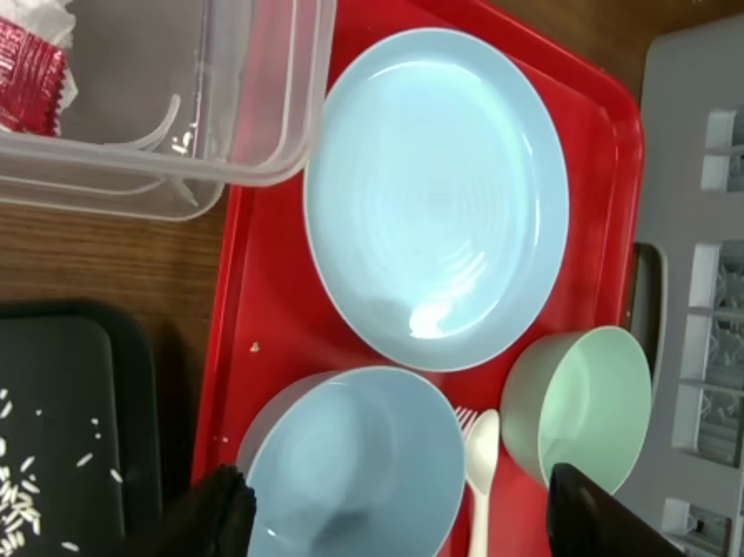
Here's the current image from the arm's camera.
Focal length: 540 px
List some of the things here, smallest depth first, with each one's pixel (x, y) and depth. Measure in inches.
light blue plate: [436, 198], 12.3 in
green cup: [581, 399], 15.8 in

